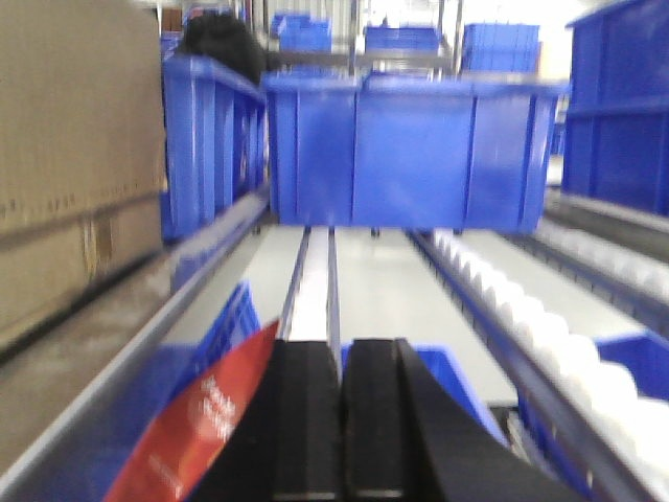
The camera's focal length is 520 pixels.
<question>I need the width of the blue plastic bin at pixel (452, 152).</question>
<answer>approximately 22.5 cm</answer>
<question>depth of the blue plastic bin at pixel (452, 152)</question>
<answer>approximately 60.4 cm</answer>
